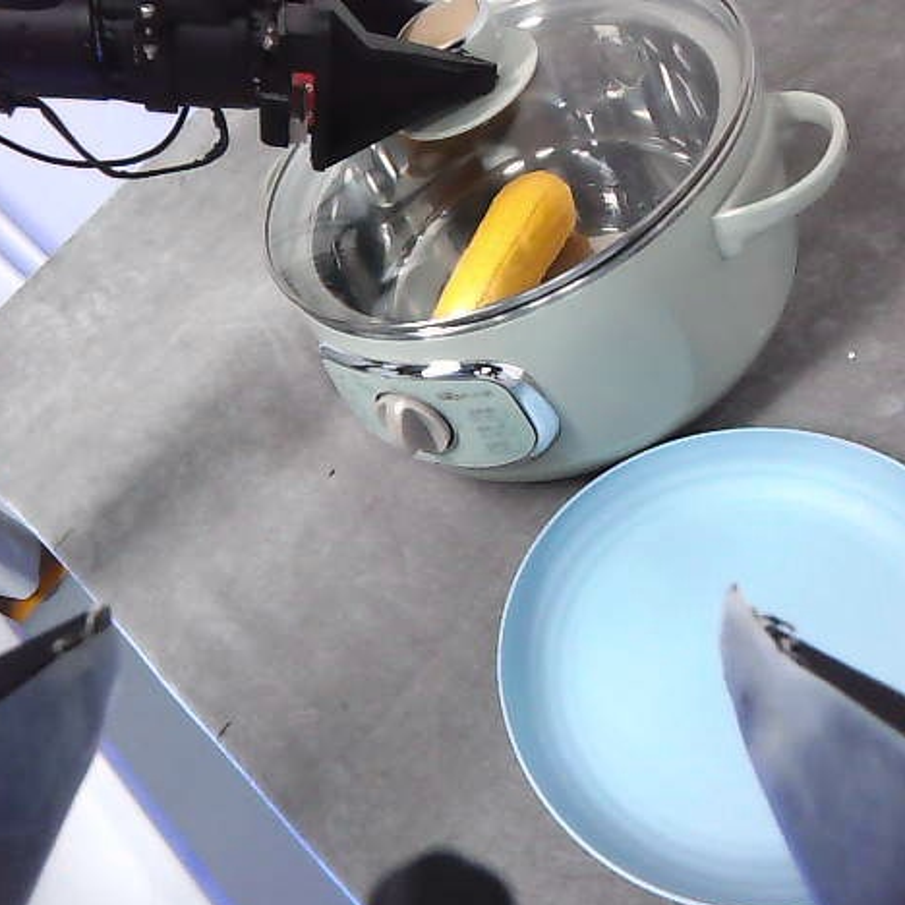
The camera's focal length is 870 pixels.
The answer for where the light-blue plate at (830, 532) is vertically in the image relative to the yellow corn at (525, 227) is down.
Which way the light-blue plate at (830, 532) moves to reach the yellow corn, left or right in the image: left.
